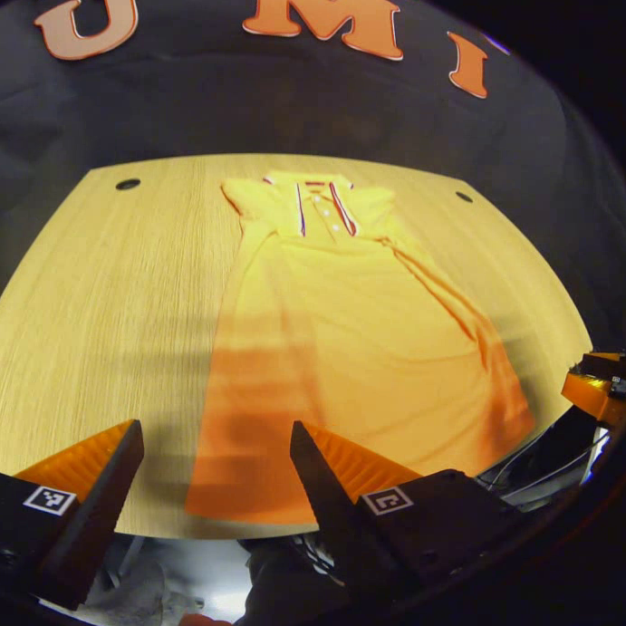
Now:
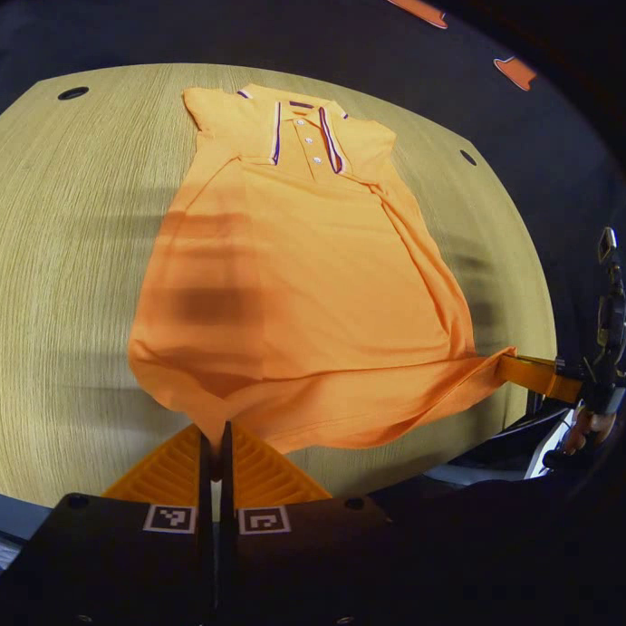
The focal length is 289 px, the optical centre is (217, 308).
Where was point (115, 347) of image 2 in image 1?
[195, 378]
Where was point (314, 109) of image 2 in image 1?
[325, 185]
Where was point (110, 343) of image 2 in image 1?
[191, 375]
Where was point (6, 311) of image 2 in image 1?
[88, 352]
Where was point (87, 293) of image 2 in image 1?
[169, 336]
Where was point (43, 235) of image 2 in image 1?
[123, 294]
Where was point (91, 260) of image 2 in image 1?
[170, 312]
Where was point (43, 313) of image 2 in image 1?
[127, 353]
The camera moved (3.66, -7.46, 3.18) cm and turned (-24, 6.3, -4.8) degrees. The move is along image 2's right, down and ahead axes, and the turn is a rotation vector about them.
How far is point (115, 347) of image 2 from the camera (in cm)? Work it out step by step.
Match in image 1: (195, 378)
Lens distortion: too large to triangulate
Depth by eye ≈ 21.9 cm
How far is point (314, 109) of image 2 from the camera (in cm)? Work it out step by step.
Match in image 1: (325, 185)
Lens distortion: too large to triangulate
Depth by eye ≈ 34.9 cm
